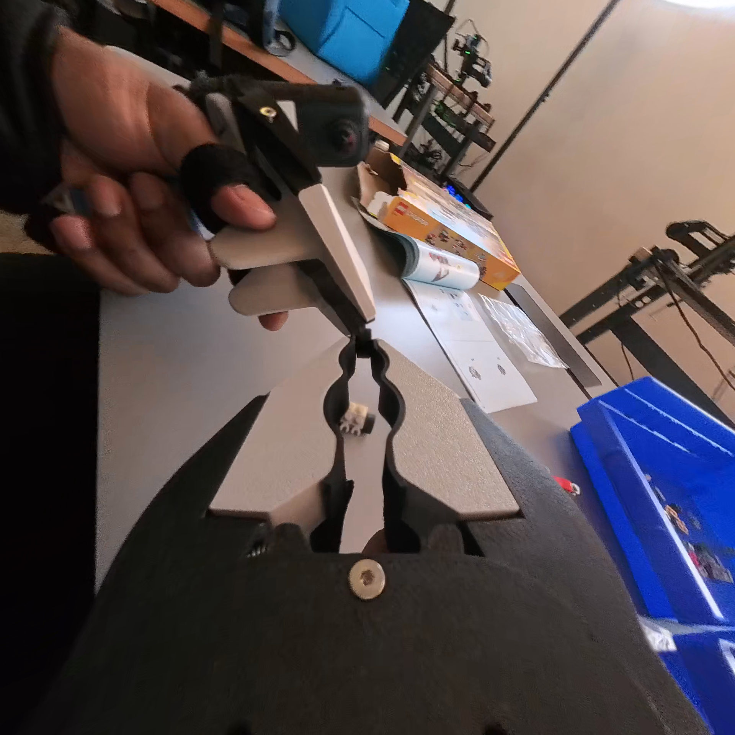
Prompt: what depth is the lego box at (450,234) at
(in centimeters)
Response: About 48.6 cm.

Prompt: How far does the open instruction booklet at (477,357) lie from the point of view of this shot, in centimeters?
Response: It's 37.6 cm away.

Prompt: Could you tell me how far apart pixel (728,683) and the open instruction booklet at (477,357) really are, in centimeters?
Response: It's about 29.2 cm.

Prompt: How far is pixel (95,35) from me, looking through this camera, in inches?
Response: Estimated at 34.9 in.

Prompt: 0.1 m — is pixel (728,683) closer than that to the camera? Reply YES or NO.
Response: NO.

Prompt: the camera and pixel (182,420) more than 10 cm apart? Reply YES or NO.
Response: YES.

